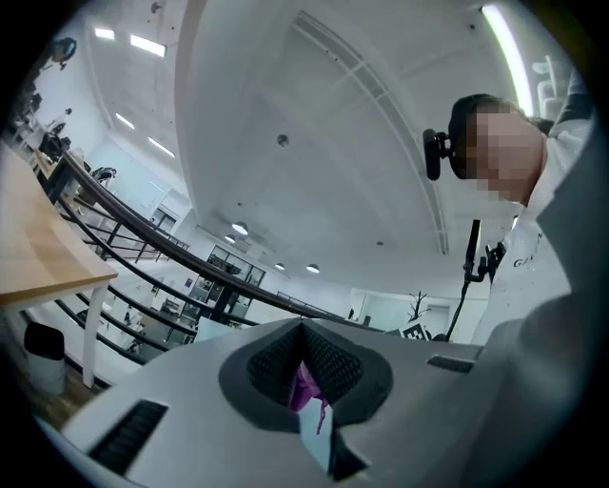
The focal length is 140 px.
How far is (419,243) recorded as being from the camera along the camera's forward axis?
9.664 ft

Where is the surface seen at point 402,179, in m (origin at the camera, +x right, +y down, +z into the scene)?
(1.686, -1.082, 2.027)

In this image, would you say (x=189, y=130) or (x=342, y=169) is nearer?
(x=189, y=130)

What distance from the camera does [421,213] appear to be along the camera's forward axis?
2.350 m

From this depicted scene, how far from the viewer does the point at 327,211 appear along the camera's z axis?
332.8cm

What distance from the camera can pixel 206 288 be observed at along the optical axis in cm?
570.8

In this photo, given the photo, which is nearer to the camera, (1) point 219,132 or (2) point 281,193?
(1) point 219,132

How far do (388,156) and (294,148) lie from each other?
5.239 ft

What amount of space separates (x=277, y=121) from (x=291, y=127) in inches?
10.36

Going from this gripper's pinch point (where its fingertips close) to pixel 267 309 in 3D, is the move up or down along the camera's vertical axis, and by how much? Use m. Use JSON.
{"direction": "down", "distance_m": 3.086}

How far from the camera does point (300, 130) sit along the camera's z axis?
2.002 meters

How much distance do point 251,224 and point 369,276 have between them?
4.512 metres

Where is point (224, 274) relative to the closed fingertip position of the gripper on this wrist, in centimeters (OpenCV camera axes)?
(-44.2, 11.9, 62.2)

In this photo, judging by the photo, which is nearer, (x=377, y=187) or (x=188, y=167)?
(x=188, y=167)

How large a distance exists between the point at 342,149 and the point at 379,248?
106.37 inches

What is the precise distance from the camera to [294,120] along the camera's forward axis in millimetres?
1885

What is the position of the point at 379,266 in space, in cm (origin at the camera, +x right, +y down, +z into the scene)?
(240.2, 70.9, 420.3)

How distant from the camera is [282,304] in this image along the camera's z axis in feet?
2.991

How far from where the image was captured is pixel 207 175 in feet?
8.427

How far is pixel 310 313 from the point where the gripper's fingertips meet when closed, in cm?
103.9

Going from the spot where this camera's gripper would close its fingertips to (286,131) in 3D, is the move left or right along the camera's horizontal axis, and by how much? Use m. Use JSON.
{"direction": "left", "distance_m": 0.276}

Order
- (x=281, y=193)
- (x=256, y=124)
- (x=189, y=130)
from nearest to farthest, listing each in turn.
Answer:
(x=189, y=130), (x=256, y=124), (x=281, y=193)

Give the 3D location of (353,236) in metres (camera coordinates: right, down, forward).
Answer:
(1.347, -0.187, 3.709)

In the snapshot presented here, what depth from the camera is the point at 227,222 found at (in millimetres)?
5193

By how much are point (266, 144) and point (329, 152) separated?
1191mm

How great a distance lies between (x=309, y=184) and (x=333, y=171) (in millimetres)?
602

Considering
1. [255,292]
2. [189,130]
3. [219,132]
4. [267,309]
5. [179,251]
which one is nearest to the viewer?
[179,251]
